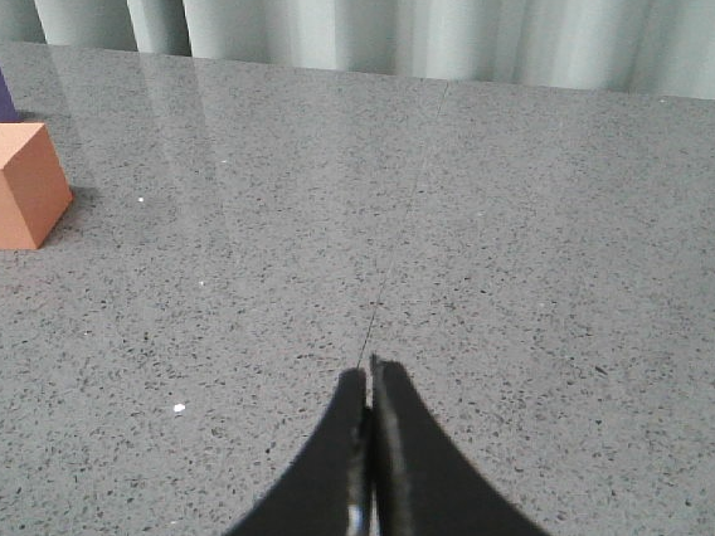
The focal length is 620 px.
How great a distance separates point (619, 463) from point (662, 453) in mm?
22

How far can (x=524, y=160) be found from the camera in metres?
0.490

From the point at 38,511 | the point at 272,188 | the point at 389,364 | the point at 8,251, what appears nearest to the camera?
the point at 389,364

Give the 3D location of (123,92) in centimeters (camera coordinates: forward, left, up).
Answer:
(59.4, 22.4, 16.9)

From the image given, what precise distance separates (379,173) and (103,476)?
0.288 metres

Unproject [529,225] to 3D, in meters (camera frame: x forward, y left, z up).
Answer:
(0.423, -0.117, 0.029)

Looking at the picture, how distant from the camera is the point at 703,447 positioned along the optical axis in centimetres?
28.9

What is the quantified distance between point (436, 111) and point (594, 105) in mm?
146

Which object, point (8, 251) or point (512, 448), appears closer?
point (512, 448)

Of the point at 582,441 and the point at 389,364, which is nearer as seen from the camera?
the point at 389,364

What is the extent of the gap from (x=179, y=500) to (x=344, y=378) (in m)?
0.196

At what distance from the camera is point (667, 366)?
32.6 centimetres

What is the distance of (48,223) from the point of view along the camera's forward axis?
0.421 m

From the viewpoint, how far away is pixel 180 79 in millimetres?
617

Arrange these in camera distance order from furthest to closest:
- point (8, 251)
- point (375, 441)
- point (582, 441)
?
point (8, 251), point (582, 441), point (375, 441)

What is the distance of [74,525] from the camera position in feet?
0.867

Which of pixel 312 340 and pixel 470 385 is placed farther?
pixel 312 340

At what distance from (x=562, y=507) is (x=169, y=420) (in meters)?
0.182

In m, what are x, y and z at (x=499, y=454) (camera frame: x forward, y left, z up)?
(0.287, -0.064, -0.085)

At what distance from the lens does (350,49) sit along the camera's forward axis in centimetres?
62.6

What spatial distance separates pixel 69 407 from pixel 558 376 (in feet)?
0.802

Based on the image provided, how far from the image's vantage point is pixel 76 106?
1.871ft

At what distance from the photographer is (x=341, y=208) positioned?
44.0 cm
